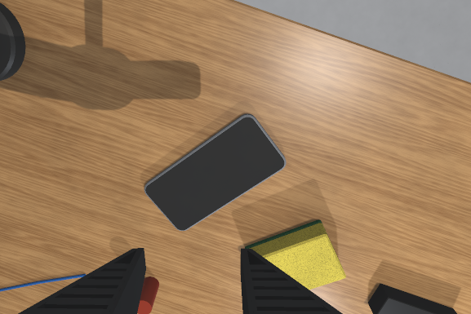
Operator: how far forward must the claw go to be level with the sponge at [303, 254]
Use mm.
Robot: 207
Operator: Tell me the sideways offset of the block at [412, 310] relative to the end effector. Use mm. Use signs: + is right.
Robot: +240
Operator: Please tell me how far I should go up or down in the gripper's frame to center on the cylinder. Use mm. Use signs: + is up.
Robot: -250
